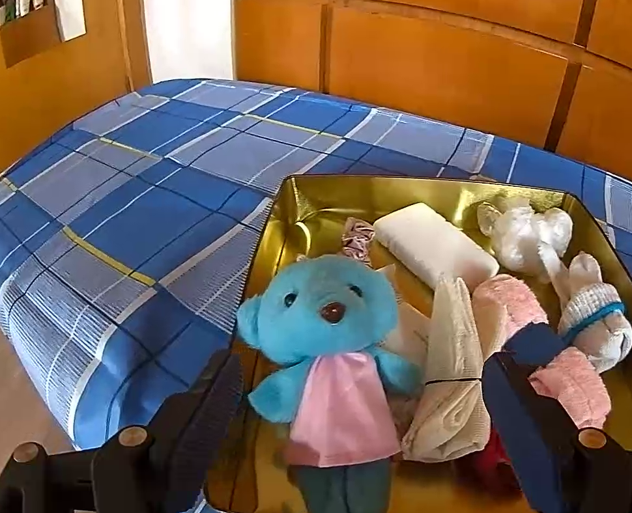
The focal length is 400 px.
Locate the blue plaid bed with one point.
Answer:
[137, 211]

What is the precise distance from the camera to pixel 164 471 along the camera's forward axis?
2.64 inches

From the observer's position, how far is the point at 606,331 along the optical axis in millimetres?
203

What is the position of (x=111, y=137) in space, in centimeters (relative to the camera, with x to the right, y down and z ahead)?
(-31.1, -17.3, 52.6)

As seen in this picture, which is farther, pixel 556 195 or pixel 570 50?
pixel 570 50

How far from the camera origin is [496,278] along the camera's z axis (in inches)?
10.01

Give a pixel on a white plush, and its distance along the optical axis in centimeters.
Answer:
(534,232), 28.4 centimeters

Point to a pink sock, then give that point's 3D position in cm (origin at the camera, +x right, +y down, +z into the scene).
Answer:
(520, 306), at (13.0, 3.3, 23.3)

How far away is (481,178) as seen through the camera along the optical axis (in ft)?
1.384

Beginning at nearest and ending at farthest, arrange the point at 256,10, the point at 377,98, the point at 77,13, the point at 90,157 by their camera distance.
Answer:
1. the point at 90,157
2. the point at 377,98
3. the point at 256,10
4. the point at 77,13

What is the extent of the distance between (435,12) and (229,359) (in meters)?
0.550

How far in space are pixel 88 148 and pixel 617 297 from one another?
642 mm

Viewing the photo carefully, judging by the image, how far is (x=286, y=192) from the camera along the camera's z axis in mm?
336

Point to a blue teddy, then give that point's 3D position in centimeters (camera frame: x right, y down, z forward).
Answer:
(328, 332), at (0.5, 3.4, 17.6)

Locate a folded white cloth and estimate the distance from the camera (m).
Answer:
(429,241), 0.307 m

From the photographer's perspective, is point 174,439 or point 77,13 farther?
point 77,13

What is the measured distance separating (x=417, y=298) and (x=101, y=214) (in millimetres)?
328

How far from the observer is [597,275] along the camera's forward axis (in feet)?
0.791

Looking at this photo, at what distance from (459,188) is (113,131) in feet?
1.664

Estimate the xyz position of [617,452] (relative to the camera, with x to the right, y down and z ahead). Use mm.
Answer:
(60, 41, 57)

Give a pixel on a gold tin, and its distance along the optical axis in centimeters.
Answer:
(299,196), 35.1 centimeters

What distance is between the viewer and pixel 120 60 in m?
1.472

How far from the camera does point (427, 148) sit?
47.2cm
